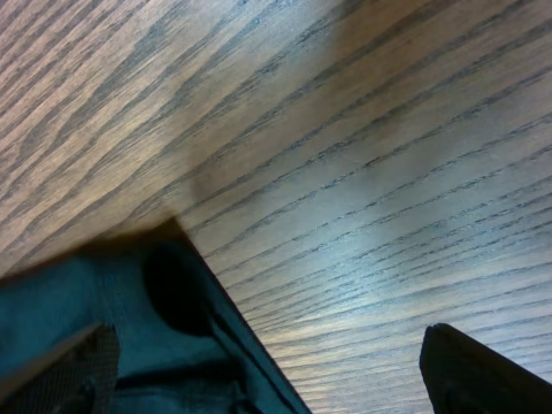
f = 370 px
> Horizontal alignment with the fabric seen at (197, 366) requires moving which way, left or right?
(1) right
(2) left
2
> What forward distance along the gripper's axis separates the fingertips from the fabric seen at (197, 366)?
(1) 2.5 centimetres
(2) 5.3 centimetres
(3) 3.6 centimetres
2
